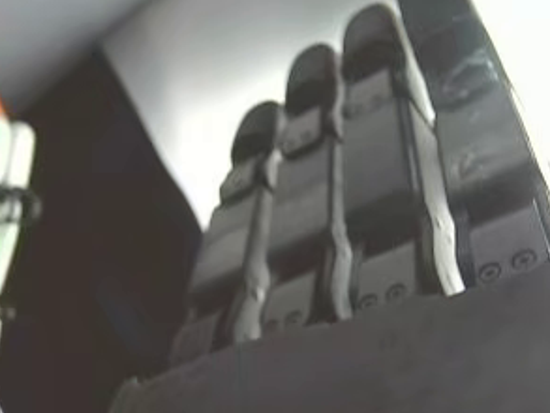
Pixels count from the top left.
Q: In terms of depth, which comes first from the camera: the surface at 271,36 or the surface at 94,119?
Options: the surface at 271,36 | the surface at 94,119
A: the surface at 271,36
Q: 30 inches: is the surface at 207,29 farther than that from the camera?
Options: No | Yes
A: No
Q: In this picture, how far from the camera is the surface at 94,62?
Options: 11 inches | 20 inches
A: 20 inches
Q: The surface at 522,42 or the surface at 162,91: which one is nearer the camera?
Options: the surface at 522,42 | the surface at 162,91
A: the surface at 522,42
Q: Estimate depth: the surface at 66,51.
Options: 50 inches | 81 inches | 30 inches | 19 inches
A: 19 inches
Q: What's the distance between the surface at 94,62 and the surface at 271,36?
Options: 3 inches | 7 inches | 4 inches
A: 7 inches
